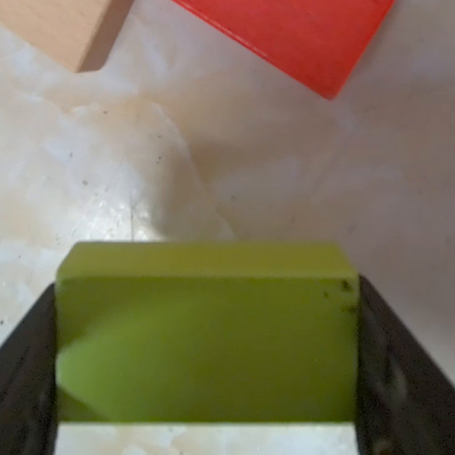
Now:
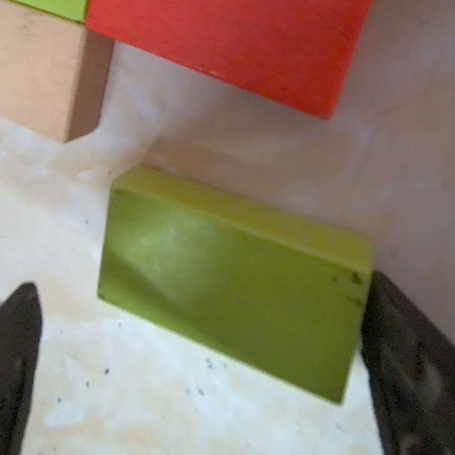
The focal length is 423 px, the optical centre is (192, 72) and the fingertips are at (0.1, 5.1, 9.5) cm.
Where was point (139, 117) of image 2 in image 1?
[146, 66]
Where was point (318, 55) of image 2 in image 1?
[336, 43]
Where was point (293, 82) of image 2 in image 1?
[309, 62]
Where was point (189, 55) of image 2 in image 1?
[220, 17]
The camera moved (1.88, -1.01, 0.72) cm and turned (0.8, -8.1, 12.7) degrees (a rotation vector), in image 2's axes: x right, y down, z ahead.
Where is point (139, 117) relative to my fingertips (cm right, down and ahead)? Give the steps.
In image 1: (146, 66)
Lens distortion: small
Corrected for the turn = (146, 66) rotated by (-0.8, 8.1, -12.7) degrees = (206, 76)
Disparity in x = 206 - 139 = 67 px
Pixels from centre = 206 - 192 = 14 px
Depth = (focal length * move right - pixels from centre * move ahead) / disparity = (423 * 1.88 - 14 * 0.72) / 67 = (795.24 - 10.08) / 67 = 785.16 / 67 = 11.7 cm
Right of the camera = (x - centre x) * depth / focal length = (139 - 192) * 11.7 / 423 = -1.5 cm
Down from the camera = (y - centre y) * depth / focal length = (117 - 72) * 11.7 / 423 = 1.2 cm
From the fingertips = (right, down, depth) - fingertips = (-1.5, 1.2, 11.7) - (0.1, 5.1, 9.5) = (-1.6, -3.9, 2.2) cm
Would closing now pinch that exact spot? no
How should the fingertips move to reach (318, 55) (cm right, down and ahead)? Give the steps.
In image 1: (336, 43)
Lens distortion: small
Corrected for the turn = (336, 43) rotated by (-0.8, 8.1, -12.7) degrees = (396, 8)
Disparity in x = 396 - 318 = 78 px
Pixels from centre = 396 - 192 = 204 px
Depth = (focal length * move right - pixels from centre * move ahead) / disparity = (423 * 1.88 - 204 * 0.72) / 78 = (795.24 - 146.88) / 78 = 648.36 / 78 = 8.3 cm
Right of the camera = (x - centre x) * depth / focal length = (318 - 192) * 8.3 / 423 = 2.5 cm
Down from the camera = (y - centre y) * depth / focal length = (55 - 72) * 8.3 / 423 = -0.3 cm
From the fingertips = (right, down, depth) - fingertips = (2.5, -0.3, 8.3) - (0.1, 5.1, 9.5) = (2.4, -5.4, -1.2) cm
Would closing now pinch that exact spot? no
